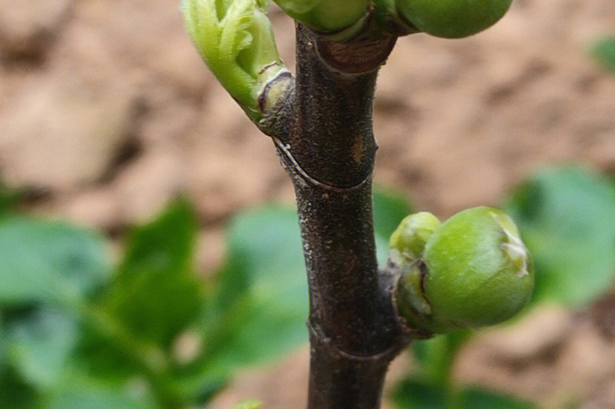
**Question:** Compute the depth of the small green fig at pixel (467, 274) in camera coordinates.
**Answer:** Its depth is about 0.174 meters.

**Question:** Estimate the camera's range to the surface at (419, 14).
**Answer:** That's 0.151 meters.

**Question:** Measure the straight-line distance from the surface at (357, 98) to the small green fig at pixel (467, 274).
**Answer:** About 0.027 meters.

**Question:** How far does the camera sit from the surface at (357, 98)?
**Answer:** About 0.162 meters.

**Question:** Give me the direct distance from the surface at (356, 378) to the surface at (252, 40).
**Answer:** Just about 0.046 meters.

**Question:** Distance from camera to the surface at (252, 40): does it exceed 0.3 meters? Write 1 for yes and 0 for no.
**Answer:** 0

**Question:** What's the range from the camera to the surface at (356, 378)?
**Answer:** That's 0.187 meters.

